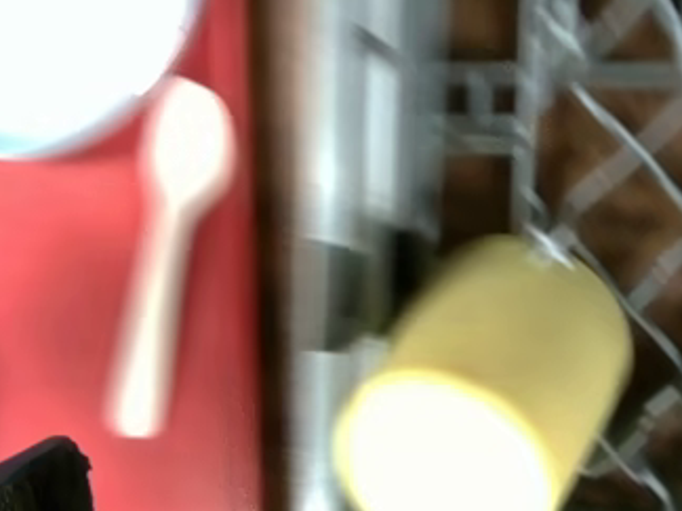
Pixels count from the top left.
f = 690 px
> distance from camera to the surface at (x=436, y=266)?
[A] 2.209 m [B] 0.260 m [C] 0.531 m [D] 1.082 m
B
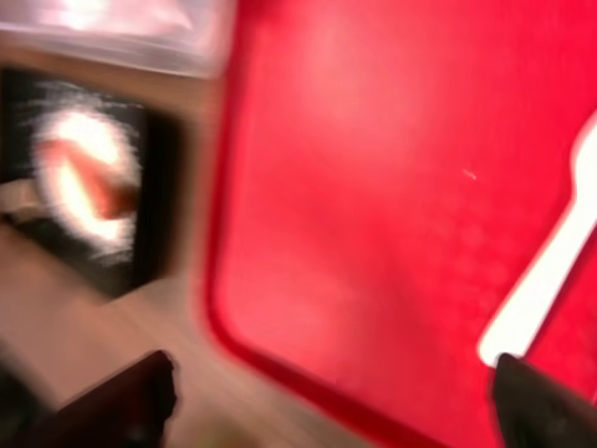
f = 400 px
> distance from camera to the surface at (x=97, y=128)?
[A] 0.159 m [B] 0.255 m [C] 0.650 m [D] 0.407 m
D
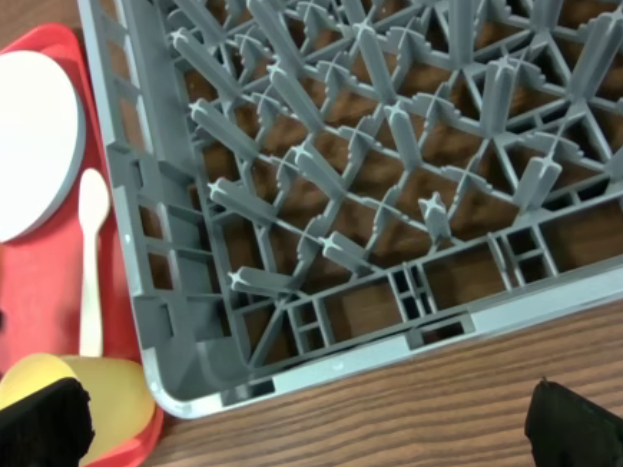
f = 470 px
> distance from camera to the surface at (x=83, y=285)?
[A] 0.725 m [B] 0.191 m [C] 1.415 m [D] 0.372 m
D
